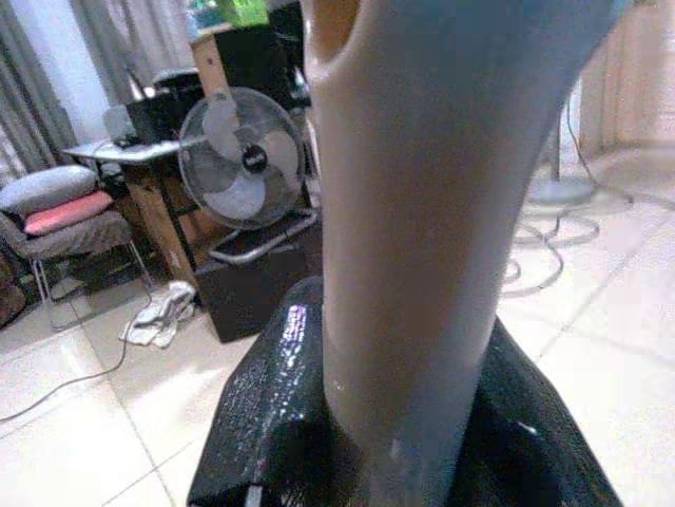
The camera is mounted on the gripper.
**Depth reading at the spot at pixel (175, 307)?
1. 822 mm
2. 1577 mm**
2.

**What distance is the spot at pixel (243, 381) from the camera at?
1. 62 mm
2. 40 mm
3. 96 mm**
1.

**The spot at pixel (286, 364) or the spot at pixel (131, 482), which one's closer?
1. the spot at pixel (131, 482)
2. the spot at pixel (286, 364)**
2.

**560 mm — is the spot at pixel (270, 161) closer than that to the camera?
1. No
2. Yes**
1.

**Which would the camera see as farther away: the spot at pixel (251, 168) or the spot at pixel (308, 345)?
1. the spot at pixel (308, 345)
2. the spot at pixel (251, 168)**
2.

